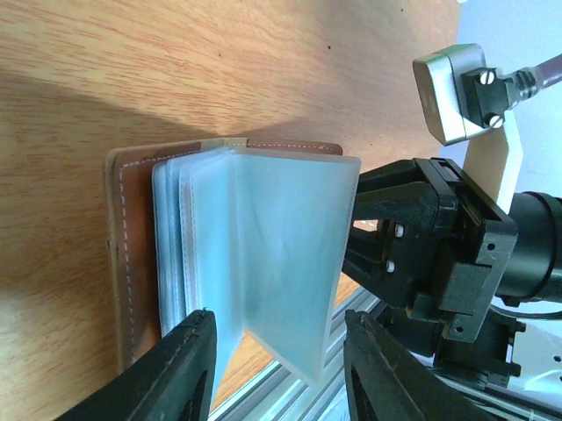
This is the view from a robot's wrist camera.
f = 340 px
Give the lateral move that would center the gripper on the brown card holder at [127, 171]. Reply in plain English. 0.050 m left, approximately.
Give me the depth of the brown card holder at [127, 171]. Reply in plain English. Estimated at 0.111 m.
